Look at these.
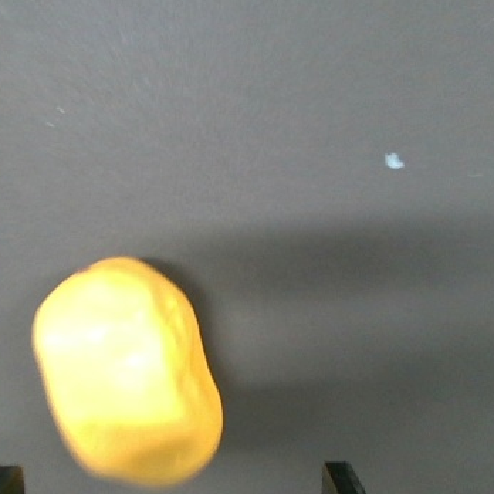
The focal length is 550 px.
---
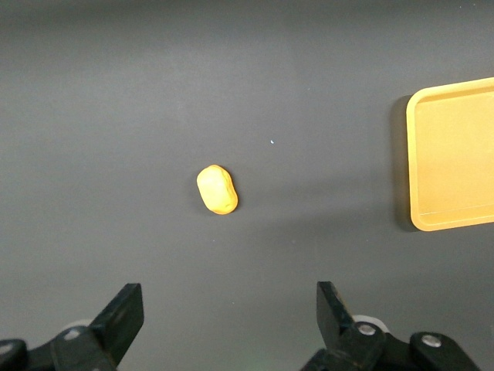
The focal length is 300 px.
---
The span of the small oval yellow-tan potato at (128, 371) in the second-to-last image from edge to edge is 0.060 m.
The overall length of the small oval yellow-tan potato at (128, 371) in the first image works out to 0.086 m.
